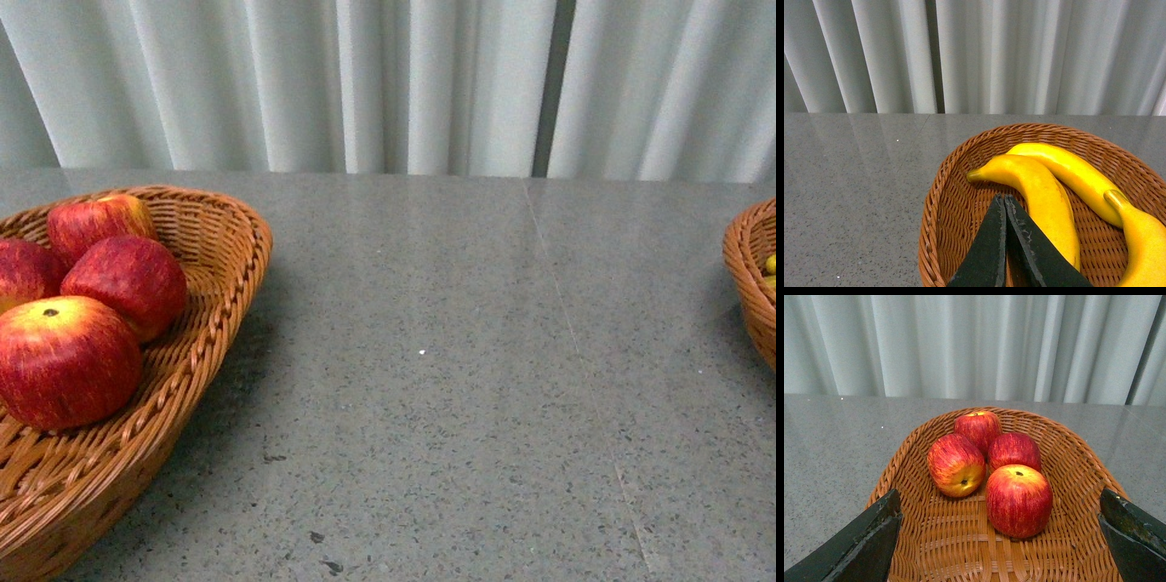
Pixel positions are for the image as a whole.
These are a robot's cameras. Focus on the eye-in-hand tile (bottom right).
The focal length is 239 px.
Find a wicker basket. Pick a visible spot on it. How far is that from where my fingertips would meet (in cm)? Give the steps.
Where the fingertips would meet: pixel (995, 492), depth ≈ 10.2 cm
Wicker basket: pixel (912, 447), depth ≈ 30.3 cm
Forward = object depth - fingertip depth = 30.3 - 10.2 = 20.1 cm
Right of the fingertips ≈ -8.8 cm
Down from the fingertips ≈ -1.4 cm
Total distance = sqrt(forward^2 + right^2 + down^2) = sqrt(20.1^2 + (-8.8)^2 + (-1.4)^2) = 22.0 cm
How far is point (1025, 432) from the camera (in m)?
0.387
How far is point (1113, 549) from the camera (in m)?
0.087
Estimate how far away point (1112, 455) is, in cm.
40.8
